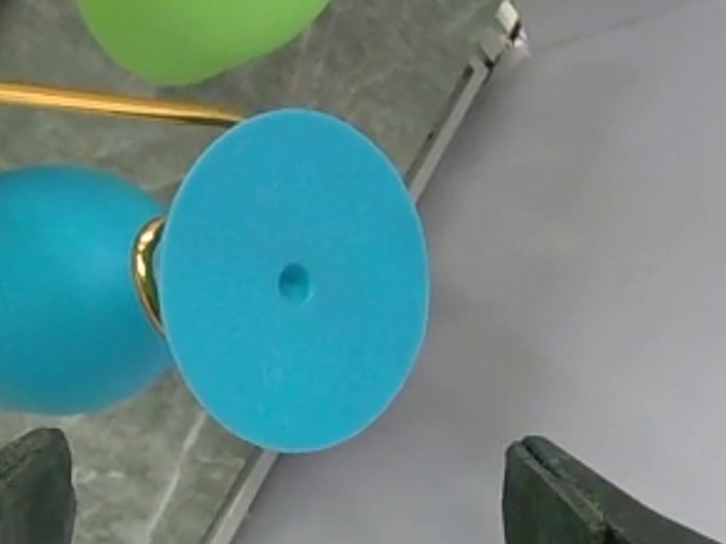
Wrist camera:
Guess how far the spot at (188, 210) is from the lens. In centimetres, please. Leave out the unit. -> 19.3
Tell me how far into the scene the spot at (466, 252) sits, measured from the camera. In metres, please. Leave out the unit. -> 0.622
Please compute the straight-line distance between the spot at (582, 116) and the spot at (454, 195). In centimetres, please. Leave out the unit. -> 9.9
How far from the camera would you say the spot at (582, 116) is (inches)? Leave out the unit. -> 25.2
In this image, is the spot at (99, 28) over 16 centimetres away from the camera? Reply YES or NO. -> YES
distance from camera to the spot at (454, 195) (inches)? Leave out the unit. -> 26.6
